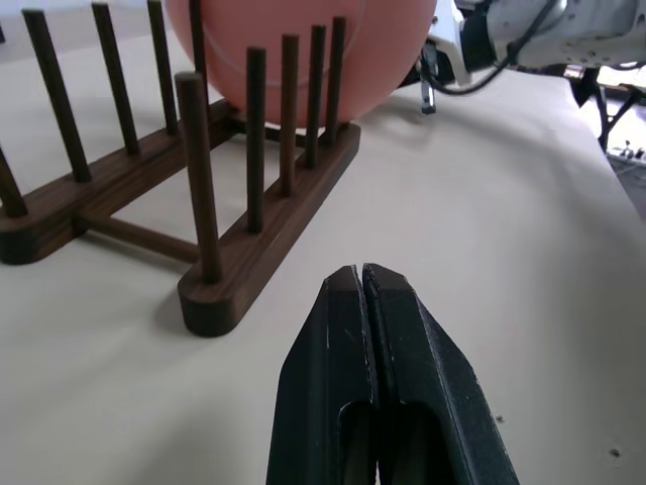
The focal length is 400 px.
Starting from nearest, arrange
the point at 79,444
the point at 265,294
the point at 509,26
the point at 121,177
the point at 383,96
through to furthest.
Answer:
the point at 79,444
the point at 265,294
the point at 121,177
the point at 383,96
the point at 509,26

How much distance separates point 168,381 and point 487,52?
0.371 m

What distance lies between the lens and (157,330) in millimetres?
159

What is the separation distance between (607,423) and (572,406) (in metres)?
0.012

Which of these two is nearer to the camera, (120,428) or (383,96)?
(120,428)

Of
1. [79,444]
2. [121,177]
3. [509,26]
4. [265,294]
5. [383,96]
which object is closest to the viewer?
[79,444]

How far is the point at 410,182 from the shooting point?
28.0 centimetres

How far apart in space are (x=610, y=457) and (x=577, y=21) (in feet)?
1.056

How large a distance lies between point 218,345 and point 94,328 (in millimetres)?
50

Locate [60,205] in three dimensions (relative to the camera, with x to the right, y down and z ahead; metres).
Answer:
(-0.127, -0.019, 0.190)

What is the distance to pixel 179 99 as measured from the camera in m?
0.117

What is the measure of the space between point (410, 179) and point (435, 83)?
151mm

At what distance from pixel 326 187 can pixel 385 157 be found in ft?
0.271

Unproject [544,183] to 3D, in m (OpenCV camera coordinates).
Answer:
(0.169, -0.046, 0.298)

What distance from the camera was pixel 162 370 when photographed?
5.73 inches

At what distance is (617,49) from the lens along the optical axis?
1.002 feet

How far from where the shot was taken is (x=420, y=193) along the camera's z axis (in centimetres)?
26.8

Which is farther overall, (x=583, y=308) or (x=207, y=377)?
(x=583, y=308)

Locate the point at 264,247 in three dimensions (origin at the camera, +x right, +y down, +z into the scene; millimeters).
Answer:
(-25, 1, 179)

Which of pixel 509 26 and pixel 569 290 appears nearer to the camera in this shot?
pixel 569 290

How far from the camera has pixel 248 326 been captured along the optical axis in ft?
0.543

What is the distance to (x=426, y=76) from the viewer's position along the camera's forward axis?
37.5 cm

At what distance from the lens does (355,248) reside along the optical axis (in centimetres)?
21.5
